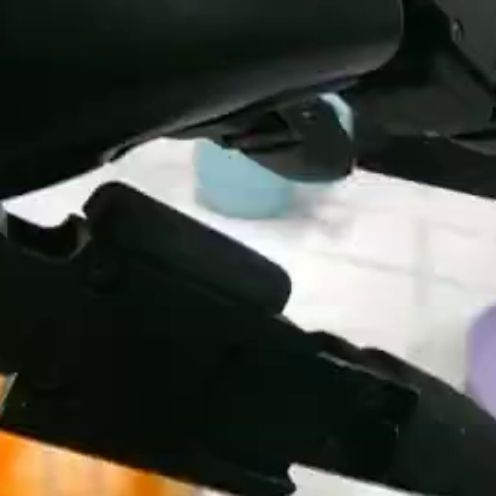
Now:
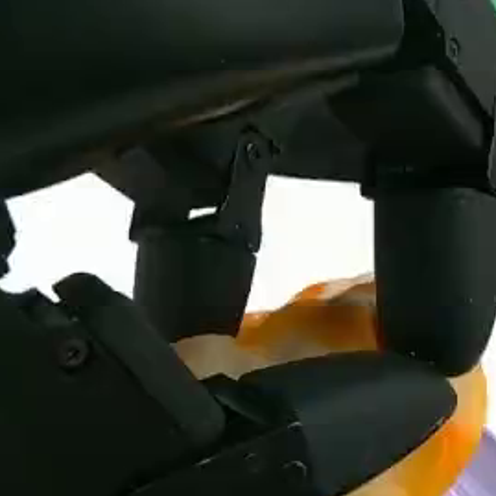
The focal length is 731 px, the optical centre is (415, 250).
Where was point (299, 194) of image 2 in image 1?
out of view
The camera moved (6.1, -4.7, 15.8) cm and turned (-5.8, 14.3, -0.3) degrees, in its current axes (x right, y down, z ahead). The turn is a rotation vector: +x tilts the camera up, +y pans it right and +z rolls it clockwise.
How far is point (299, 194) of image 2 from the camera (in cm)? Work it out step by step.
Match in image 1: out of view, so can't triangulate
Depth by eye ≈ 48.4 cm
